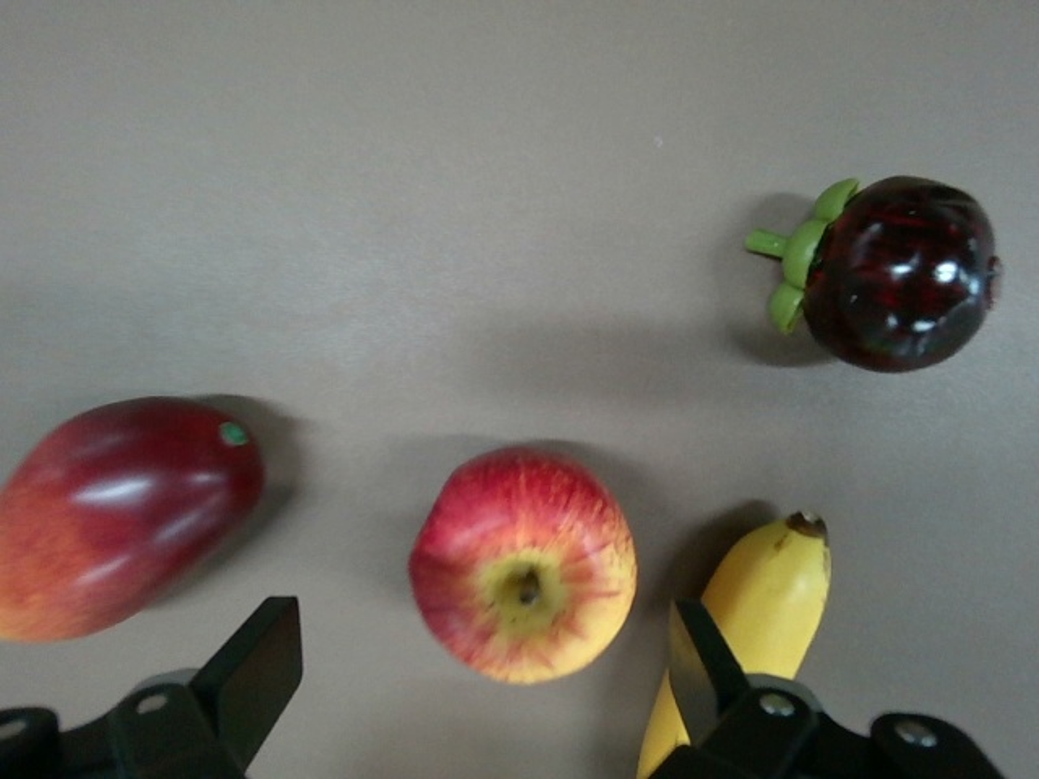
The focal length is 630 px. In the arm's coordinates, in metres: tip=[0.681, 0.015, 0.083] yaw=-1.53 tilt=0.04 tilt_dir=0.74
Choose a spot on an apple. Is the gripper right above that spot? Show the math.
Apple: pixel (523, 562)
Going straight down, the gripper lands at: (492, 599)
Offset right in the picture ≈ 0.009 m
Offset up in the picture ≈ 0.011 m
Picture right, in the arm's axes = (cos(yaw), sin(yaw)) = (cos(-1.53), sin(-1.53)) = (0.041, -0.999)
Picture up, in the arm's axes = (-sin(yaw), cos(yaw)) = (0.999, 0.041)
Move = offset right × picture right + offset up × picture up = 0.009 × (0.041, -0.999) + 0.011 × (0.999, 0.041) = (0.011, -0.009) m
New position = tip + move = (0.681, 0.015) + (0.011, -0.009) = (0.692, 0.006) m
Length of the move = √(0.011² + (-0.009)²) = 0.014 m
Lined up (within 0.02 m)? 0.014 < 0.02, so yes
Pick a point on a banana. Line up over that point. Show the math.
Banana: pixel (750, 624)
Going straight down, the gripper lands at: (492, 599)
Offset right in the picture ≈ 0.085 m
Offset up in the picture ≈ -0.020 m
Picture right, in the arm's axes = (cos(yaw), sin(yaw)) = (cos(-1.53), sin(-1.53)) = (0.041, -0.999)
Picture up, in the arm's axes = (-sin(yaw), cos(yaw)) = (0.999, 0.041)
Move = offset right × picture right + offset up × picture up = 0.085 × (0.041, -0.999) + (-0.020) × (0.999, 0.041) = (-0.016, -0.086) m
New position = tip + move = (0.681, 0.015) + (-0.016, -0.086) = (0.665, -0.071) m
Length of the move = √((-0.016)² + (-0.086)²) = 0.087 m
Already lined up (within 0.02 m)? 0.087 ≥ 0.02, so no
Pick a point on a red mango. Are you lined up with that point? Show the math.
Red mango: pixel (122, 512)
Going straight down, the gripper lands at: (492, 599)
Offset right in the picture ≈ -0.117 m
Offset up in the picture ≈ 0.027 m
Picture right, in the arm's axes = (cos(yaw), sin(yaw)) = (cos(-1.53), sin(-1.53)) = (0.041, -0.999)
Picture up, in the arm's axes = (-sin(yaw), cos(yaw)) = (0.999, 0.041)
Move = offset right × picture right + offset up × picture up = -0.117 × (0.041, -0.999) + 0.027 × (0.999, 0.041) = (0.022, 0.118) m
New position = tip + move = (0.681, 0.015) + (0.022, 0.118) = (0.703, 0.133) m
Length of the move = √(0.022² + 0.118²) = 0.120 m
Lined up (within 0.02 m)? 0.120 ≥ 0.02, so no
